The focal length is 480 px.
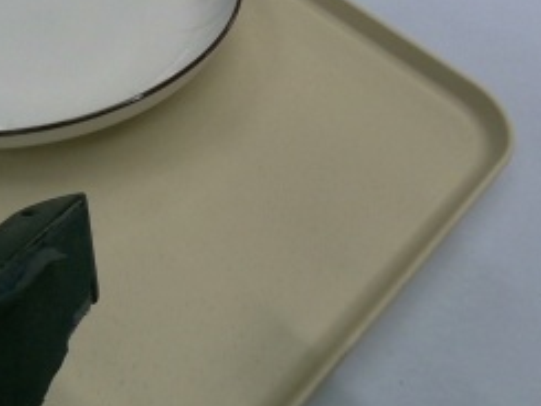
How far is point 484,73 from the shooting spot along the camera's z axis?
9.67 inches

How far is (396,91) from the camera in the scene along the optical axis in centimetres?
22.4

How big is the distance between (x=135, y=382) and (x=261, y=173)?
87mm

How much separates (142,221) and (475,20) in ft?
0.734

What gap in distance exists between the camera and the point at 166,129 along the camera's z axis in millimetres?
196

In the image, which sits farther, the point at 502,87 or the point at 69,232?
the point at 502,87

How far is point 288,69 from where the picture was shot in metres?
0.223

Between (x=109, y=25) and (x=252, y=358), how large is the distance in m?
0.167

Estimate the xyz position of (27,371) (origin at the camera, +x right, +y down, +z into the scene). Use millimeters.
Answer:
(-33, 23, 67)

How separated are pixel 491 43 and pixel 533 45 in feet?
0.087

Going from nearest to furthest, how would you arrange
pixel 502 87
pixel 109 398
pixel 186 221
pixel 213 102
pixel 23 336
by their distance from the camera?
pixel 23 336, pixel 109 398, pixel 186 221, pixel 213 102, pixel 502 87

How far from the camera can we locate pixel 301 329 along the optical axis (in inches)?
6.18

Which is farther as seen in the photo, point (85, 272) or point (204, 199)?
point (204, 199)

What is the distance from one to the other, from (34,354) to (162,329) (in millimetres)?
85

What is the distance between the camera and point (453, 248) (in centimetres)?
18.4

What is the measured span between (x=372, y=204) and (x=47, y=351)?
5.45 inches

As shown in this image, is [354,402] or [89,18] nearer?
[354,402]

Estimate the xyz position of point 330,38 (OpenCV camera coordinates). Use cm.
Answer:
(3.0, -8.3, 23.9)

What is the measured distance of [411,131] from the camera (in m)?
0.211

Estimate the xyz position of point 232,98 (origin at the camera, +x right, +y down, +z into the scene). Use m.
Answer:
(-0.016, -0.046, 0.210)

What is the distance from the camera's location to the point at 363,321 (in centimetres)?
14.9

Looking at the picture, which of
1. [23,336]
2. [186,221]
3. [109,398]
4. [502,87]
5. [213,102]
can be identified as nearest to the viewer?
[23,336]

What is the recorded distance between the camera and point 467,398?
6.03 inches
